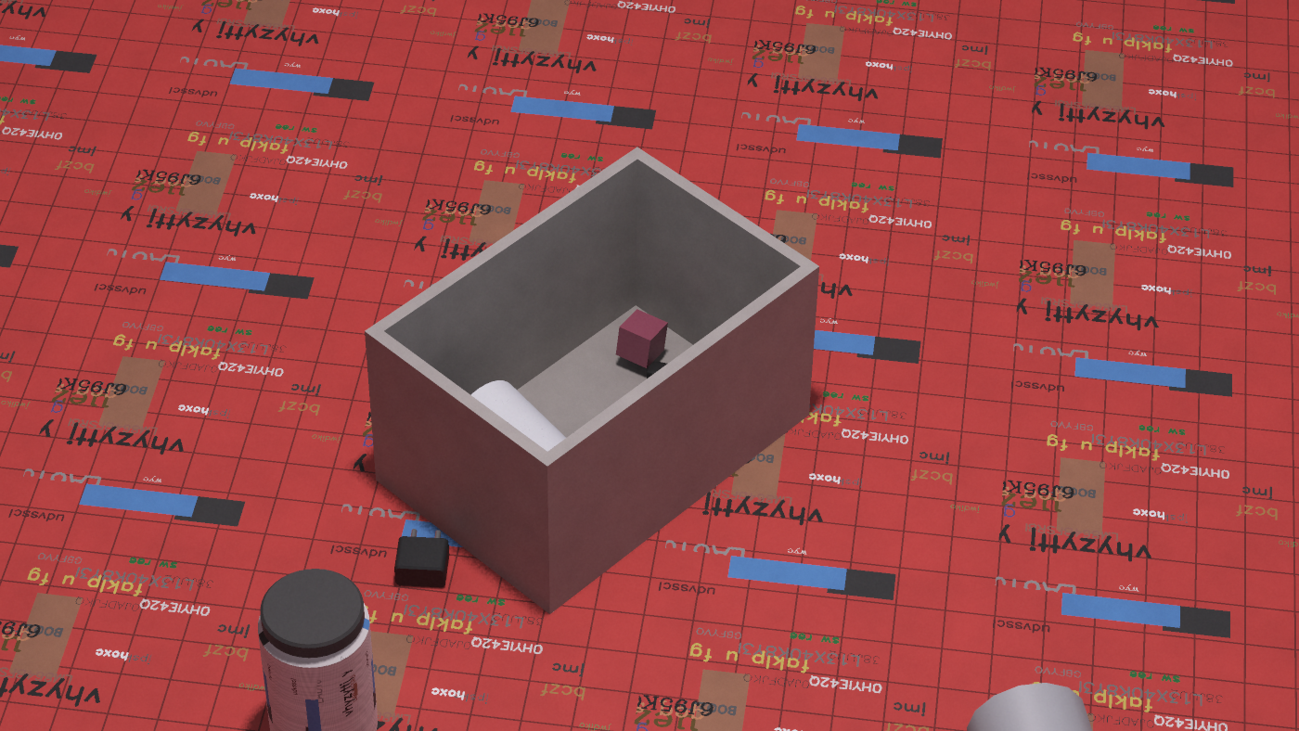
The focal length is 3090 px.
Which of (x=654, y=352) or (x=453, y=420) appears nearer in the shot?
(x=453, y=420)

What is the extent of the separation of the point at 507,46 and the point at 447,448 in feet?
2.026

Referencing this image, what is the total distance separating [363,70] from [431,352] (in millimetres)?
496

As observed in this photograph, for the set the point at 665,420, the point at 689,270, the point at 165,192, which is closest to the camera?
the point at 665,420

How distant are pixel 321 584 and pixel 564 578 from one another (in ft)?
0.756

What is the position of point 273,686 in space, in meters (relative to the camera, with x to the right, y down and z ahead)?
(-0.273, 0.233, 2.238)

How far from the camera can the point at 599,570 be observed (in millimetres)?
2418

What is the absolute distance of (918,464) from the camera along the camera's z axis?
2.511m

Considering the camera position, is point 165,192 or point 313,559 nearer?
point 313,559

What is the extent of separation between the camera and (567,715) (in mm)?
2327

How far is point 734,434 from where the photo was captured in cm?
246.8

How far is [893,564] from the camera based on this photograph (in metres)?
2.435

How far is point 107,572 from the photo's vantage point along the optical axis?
7.939 feet

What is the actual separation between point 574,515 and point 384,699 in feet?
0.657

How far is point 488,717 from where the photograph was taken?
2324mm

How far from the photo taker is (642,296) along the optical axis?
261.6 cm

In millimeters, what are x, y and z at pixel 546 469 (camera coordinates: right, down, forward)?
(-76, 77, 2278)

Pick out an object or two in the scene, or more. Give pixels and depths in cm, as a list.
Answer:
- block [641, 338]: 254.5 cm
- plug [421, 560]: 240.1 cm
